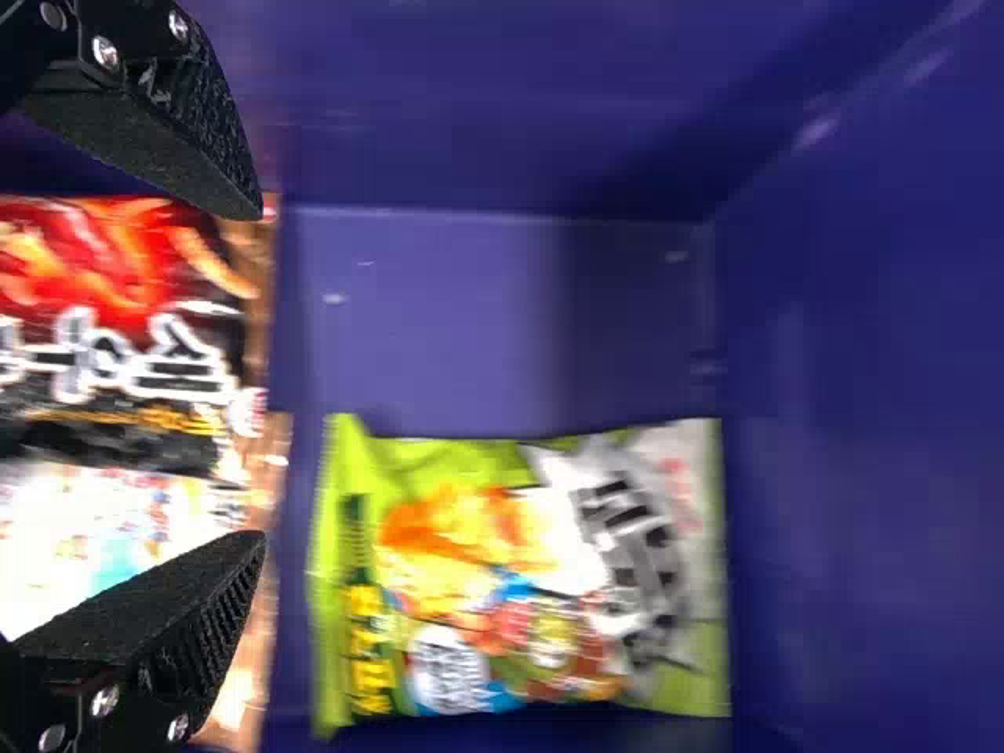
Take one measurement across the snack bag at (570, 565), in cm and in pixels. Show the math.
Physical span: about 23.2 cm
Edges: (311, 576), (722, 560)
Span in the image = sqrt((722 - 311)^2 + (576 - 560)^2) = 411 px
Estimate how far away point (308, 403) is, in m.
0.37
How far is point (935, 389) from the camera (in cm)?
24.1
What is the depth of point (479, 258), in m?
0.40
